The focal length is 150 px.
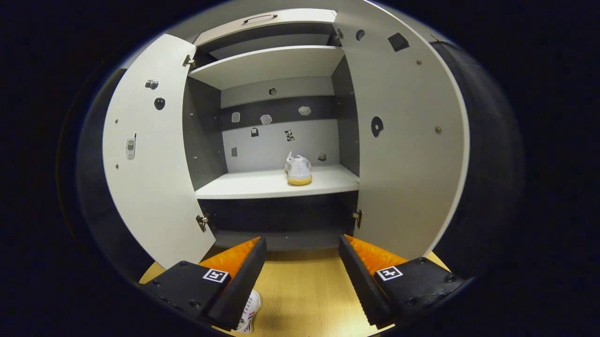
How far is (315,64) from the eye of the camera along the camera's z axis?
0.40 meters

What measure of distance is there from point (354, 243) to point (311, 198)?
0.54 m

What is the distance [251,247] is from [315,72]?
2.117 feet

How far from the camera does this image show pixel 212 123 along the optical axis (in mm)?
491

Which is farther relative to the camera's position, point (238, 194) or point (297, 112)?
point (297, 112)

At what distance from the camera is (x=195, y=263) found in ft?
0.86

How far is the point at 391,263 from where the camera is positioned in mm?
71

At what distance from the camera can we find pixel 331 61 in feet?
1.20

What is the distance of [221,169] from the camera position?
0.57 m

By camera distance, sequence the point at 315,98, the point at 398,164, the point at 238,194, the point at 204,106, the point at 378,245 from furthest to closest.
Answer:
the point at 315,98
the point at 204,106
the point at 238,194
the point at 378,245
the point at 398,164

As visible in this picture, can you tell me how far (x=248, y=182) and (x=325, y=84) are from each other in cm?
53.3

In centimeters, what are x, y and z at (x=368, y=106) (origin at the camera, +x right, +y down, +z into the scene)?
(13.1, -14.4, 24.4)

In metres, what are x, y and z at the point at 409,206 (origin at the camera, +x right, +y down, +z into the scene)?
(0.150, 0.054, 0.163)

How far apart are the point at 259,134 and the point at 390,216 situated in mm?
557

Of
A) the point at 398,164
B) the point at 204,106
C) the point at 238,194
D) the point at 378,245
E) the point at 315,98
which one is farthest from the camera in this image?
the point at 315,98

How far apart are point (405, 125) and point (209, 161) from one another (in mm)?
571

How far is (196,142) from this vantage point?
1.275 ft

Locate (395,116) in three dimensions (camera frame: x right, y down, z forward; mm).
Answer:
(137, -91, 170)

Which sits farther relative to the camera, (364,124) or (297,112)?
(297,112)

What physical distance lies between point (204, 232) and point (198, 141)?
334 millimetres

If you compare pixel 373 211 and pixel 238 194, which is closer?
pixel 373 211

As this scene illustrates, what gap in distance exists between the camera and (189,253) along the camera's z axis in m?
0.26

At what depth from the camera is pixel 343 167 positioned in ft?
1.77
